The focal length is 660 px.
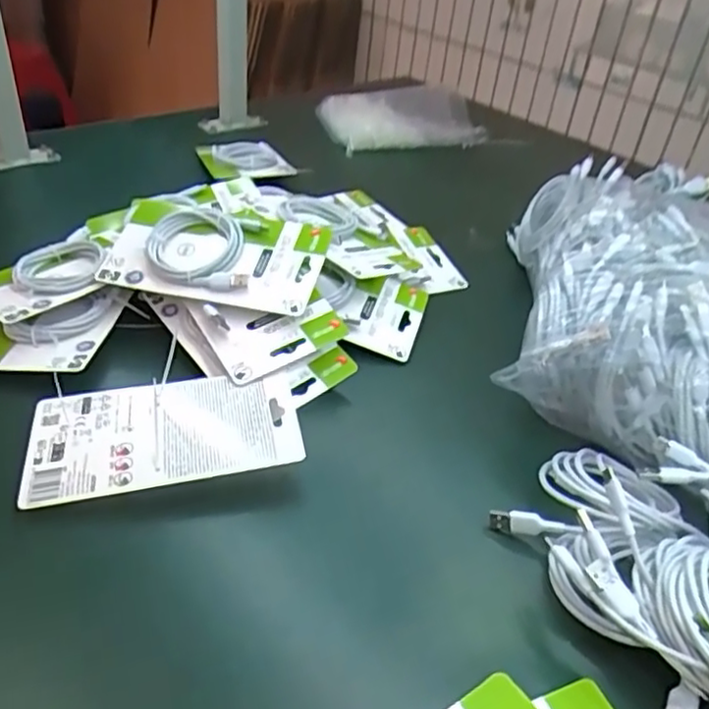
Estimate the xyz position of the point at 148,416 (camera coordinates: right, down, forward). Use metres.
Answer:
(-0.147, 0.045, 0.474)

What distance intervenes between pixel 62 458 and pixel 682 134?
45.57 inches

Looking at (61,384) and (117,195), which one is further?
(117,195)

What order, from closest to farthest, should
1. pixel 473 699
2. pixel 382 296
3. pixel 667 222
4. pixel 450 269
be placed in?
pixel 473 699
pixel 667 222
pixel 382 296
pixel 450 269

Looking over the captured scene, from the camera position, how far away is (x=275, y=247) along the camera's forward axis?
1.790ft

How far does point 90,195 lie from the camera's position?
82.7 centimetres

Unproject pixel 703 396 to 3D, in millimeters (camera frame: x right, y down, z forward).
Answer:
(223, 27, 423)

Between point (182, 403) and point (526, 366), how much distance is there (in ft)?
0.825

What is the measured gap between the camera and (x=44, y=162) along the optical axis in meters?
0.815

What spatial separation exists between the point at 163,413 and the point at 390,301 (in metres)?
0.228

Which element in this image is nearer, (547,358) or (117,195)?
(547,358)

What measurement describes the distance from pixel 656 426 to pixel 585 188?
0.258 meters

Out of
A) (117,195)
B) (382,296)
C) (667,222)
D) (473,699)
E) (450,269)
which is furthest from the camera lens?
(117,195)

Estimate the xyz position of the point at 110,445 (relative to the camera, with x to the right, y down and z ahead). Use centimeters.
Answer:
(-16.8, 6.2, 45.5)

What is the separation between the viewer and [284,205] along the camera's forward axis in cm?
62.8

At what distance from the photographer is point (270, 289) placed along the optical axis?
0.542 meters

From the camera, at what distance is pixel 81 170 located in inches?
32.32

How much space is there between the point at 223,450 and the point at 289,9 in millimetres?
1155

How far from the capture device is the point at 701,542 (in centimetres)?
38.7

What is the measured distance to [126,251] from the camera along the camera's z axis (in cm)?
56.3

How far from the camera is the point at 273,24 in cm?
135.0

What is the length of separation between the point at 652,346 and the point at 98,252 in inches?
17.81
